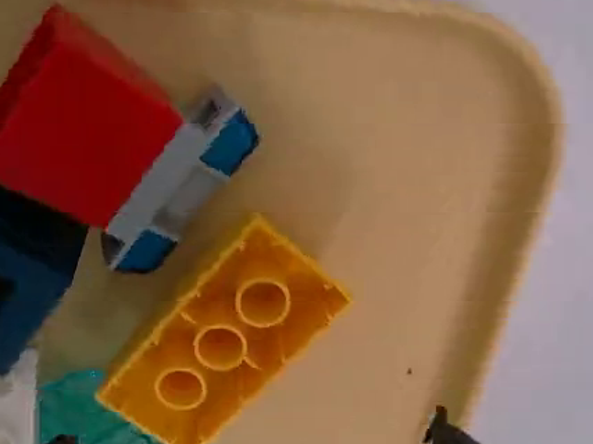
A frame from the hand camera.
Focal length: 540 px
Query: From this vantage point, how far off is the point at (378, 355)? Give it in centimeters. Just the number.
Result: 16.4
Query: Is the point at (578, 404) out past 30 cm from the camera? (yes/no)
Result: no
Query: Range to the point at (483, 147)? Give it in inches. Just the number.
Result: 5.7
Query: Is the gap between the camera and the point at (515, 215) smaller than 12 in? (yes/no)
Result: yes
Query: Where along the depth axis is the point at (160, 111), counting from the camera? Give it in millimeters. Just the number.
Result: 116
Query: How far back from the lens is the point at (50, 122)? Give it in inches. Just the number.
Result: 4.3
